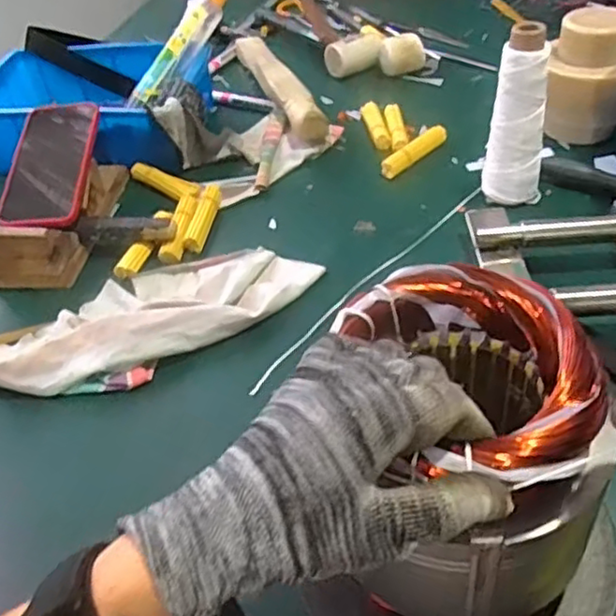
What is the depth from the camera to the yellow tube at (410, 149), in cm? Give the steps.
Edge pixels: (381, 174), (446, 129)
Physical size across the line of sight ≈ 9.1 cm
Size in pixels = sqrt((446 - 381)^2 + (174 - 129)^2) = 79 px
Focal length ≈ 650 px
Distance = focal length * physical size / size in pixels = 650 * 9.1 / 79 = 74.9 cm
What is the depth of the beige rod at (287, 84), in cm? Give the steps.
Edge pixels: (244, 37), (321, 143)
Physical size across the line of sight ≈ 17.5 cm
Size in pixels = sqrt((321 - 244)^2 + (143 - 37)^2) = 131 px
Distance = focal length * physical size / size in pixels = 650 * 17.5 / 131 = 86.8 cm
